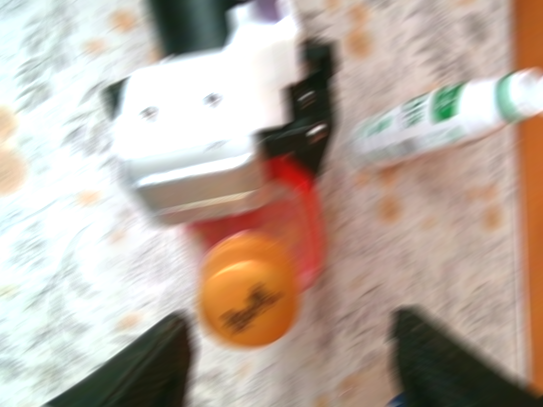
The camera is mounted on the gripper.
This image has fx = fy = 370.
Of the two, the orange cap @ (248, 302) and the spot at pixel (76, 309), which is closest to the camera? The orange cap @ (248, 302).
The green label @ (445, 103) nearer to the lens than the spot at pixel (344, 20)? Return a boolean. True
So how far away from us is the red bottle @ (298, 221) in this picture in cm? About 14.3 centimeters.
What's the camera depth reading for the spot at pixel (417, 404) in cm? About 7.9 centimeters.
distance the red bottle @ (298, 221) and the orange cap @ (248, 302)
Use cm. About 4.7 centimeters.
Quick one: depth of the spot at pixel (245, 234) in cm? About 11.1 centimeters.
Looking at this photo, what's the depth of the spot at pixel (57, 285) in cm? About 31.1 centimeters.
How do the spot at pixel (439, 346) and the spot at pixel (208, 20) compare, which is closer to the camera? The spot at pixel (439, 346).
